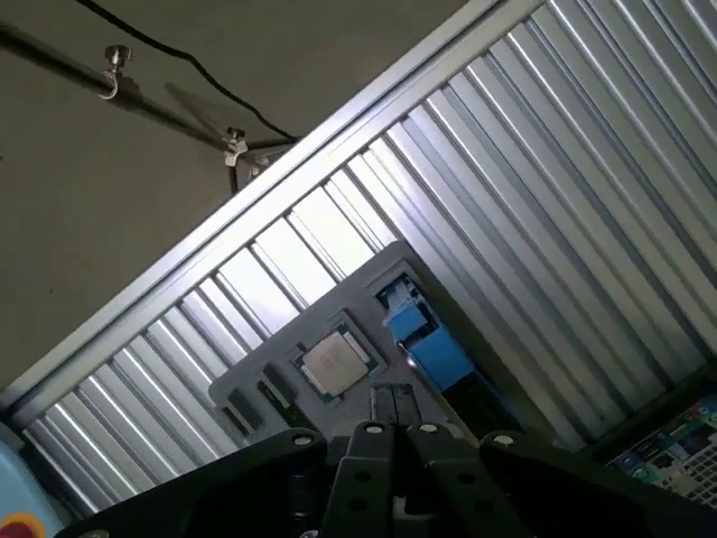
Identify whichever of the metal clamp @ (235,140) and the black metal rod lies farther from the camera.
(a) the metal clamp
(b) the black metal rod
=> (a) the metal clamp
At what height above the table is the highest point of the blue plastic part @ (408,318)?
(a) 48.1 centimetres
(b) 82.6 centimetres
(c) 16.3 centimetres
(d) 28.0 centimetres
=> (c) 16.3 centimetres
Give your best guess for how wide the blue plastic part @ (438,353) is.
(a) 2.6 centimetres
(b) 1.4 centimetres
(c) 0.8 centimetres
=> (a) 2.6 centimetres
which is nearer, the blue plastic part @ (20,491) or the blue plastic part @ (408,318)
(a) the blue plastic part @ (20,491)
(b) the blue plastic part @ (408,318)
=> (b) the blue plastic part @ (408,318)
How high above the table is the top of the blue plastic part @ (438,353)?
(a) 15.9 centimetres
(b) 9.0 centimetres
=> (a) 15.9 centimetres
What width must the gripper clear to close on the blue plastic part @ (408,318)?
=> 1.6 centimetres.
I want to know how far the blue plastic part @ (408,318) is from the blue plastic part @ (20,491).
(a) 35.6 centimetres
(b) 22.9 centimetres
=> (a) 35.6 centimetres
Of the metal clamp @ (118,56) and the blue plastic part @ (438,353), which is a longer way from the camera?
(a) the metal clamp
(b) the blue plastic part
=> (a) the metal clamp
